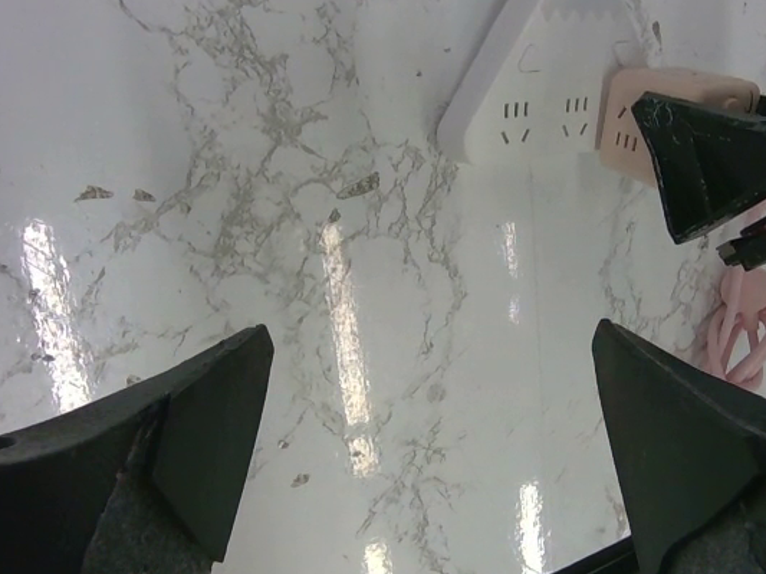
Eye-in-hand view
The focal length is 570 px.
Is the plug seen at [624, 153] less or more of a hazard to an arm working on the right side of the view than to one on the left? more
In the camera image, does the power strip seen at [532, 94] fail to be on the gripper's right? no
